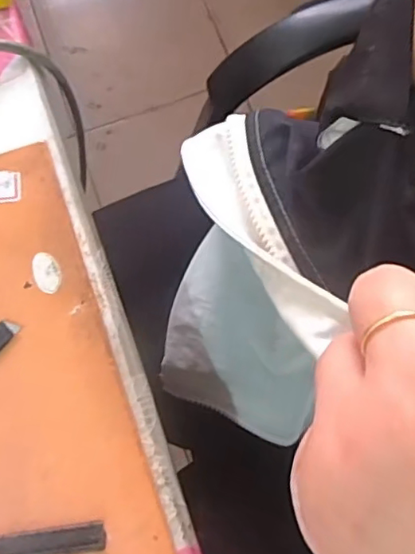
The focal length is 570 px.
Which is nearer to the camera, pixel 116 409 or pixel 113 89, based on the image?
pixel 116 409

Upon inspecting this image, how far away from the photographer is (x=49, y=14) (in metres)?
1.03

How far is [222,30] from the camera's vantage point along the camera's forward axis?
1.07 meters

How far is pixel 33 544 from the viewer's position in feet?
0.78

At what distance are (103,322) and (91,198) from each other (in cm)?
73.1

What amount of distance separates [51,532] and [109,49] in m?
0.96

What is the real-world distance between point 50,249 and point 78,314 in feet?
0.11

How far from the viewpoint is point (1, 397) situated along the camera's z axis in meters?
0.25

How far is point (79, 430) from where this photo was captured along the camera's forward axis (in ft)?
0.83

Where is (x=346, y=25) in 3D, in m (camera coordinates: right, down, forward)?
(0.087, -0.165, 0.397)

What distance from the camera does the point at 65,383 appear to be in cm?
25.4

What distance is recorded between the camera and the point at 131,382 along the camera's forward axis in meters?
0.26

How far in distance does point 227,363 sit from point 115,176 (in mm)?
700

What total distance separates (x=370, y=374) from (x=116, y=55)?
100.0 cm

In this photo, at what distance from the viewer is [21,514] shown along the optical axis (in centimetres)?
24.1

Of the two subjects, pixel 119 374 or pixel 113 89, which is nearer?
pixel 119 374

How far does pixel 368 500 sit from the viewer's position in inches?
5.89

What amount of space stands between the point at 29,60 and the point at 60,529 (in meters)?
0.23

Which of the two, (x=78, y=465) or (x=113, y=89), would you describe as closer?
(x=78, y=465)

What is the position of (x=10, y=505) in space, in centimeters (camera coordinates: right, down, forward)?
(-8.7, 10.0, 24.2)

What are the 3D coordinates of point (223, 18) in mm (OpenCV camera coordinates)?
(23, -477, 1075)
